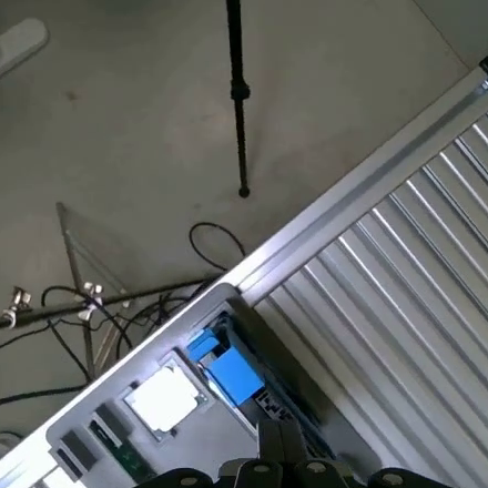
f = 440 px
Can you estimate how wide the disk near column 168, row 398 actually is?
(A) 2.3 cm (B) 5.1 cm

(B) 5.1 cm

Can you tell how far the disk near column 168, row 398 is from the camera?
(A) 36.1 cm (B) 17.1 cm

(A) 36.1 cm

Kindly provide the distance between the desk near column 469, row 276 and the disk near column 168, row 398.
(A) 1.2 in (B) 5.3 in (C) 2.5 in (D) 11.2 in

(D) 11.2 in

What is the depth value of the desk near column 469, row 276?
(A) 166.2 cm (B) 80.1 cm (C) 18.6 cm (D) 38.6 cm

(D) 38.6 cm

